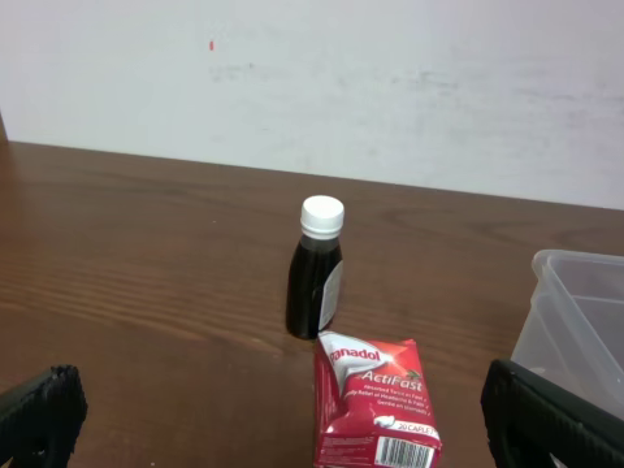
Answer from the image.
The remaining forward travel before the fingers are even with the packet at column 376, row 421 is 9.6cm.
To line the gripper up with the white cap at column 324, row 209, it needs to move 3.6cm right.
In the plane perpendicular to the gripper's axis, the tool must move to align with the packet at column 376, row 421 by 5.9cm right and 12.7cm down.
The remaining forward travel before the fingers are even with the bottle at column 315, row 273 is 19.6cm.
The side offset from the fingertips to the bottle at column 315, row 273 works out to 3.1cm right.
